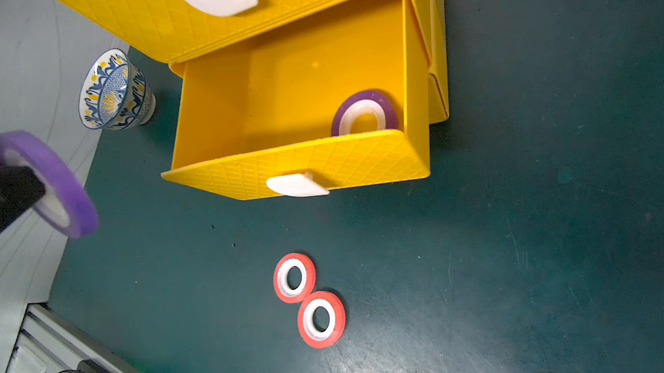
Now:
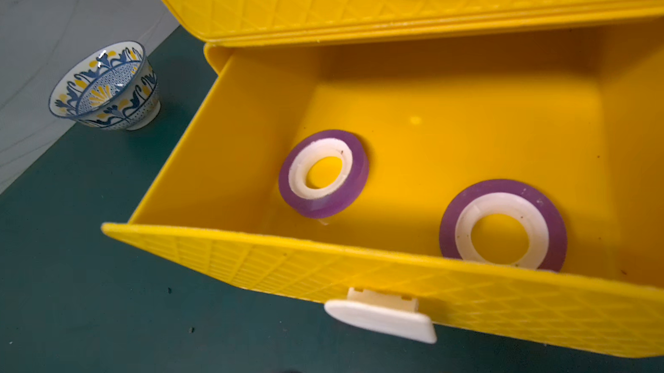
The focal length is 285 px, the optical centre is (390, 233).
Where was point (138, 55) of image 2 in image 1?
[122, 59]
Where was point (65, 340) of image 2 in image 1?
[166, 271]
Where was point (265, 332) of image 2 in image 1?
[275, 234]
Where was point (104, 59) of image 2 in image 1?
[100, 71]
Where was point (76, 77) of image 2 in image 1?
[88, 93]
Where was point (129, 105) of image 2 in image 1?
[134, 104]
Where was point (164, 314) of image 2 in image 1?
[214, 241]
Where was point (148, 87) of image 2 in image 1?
[141, 85]
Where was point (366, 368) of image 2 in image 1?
[337, 237]
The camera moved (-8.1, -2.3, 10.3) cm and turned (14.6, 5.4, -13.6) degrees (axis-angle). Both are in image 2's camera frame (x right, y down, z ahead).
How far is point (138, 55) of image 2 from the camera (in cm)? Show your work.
In image 1: (122, 59)
Lens distortion: small, but non-square pixels can throw off triangulation
Depth by eye ≈ 36.5 cm
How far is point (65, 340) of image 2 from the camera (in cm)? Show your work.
In image 1: (166, 271)
Lens distortion: small, but non-square pixels can throw off triangulation
Depth by eye ≈ 24.9 cm
